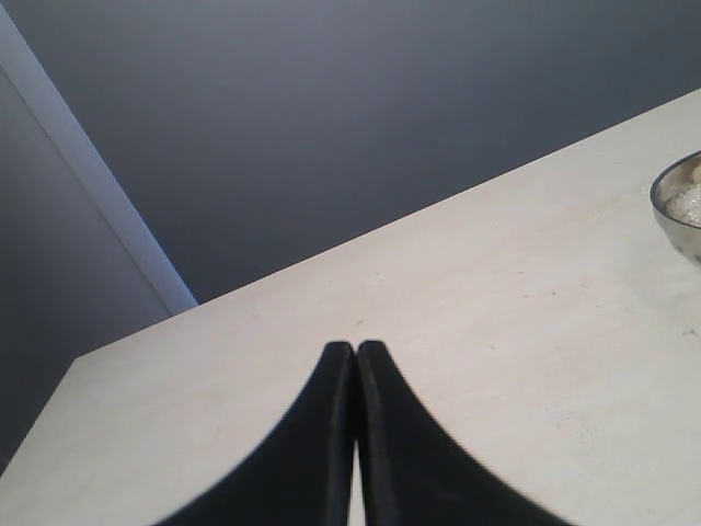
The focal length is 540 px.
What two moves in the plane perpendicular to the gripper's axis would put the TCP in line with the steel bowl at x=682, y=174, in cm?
Right by 26.5 centimeters, down by 3.3 centimeters
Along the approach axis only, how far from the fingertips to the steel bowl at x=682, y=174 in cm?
Approx. 32.4 centimeters
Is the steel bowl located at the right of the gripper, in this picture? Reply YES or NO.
YES
